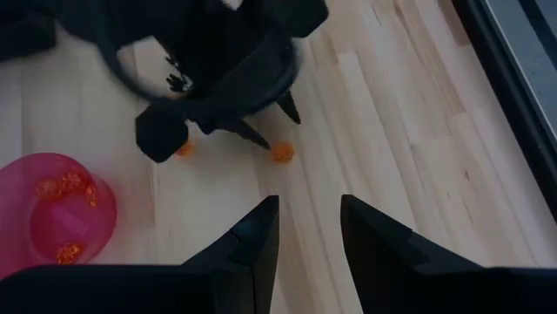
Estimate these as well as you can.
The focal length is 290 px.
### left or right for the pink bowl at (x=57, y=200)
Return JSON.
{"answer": "left"}

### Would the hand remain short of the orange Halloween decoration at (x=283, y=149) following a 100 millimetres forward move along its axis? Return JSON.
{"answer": true}

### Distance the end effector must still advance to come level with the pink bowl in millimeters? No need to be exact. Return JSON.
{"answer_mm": 168}

